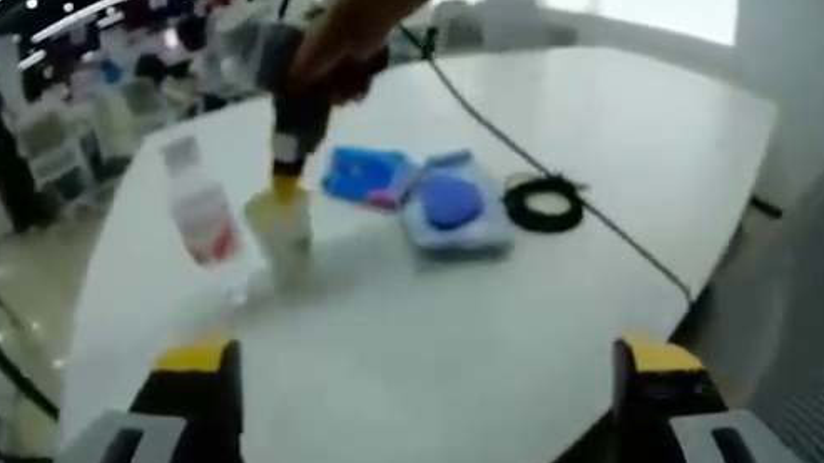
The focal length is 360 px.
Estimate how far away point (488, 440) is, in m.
0.201
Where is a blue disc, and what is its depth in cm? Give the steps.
Position in the image: (450, 198)
Edge pixels: (422, 202), (483, 202)
Size in pixels = 483 - 422 = 61 px
Real size ≈ 7.7 cm
Distance from the camera = focal length · real size / size in pixels = 360 · 7.7 / 61 = 45.4 cm
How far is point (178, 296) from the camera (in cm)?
32.3
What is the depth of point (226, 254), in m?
0.288
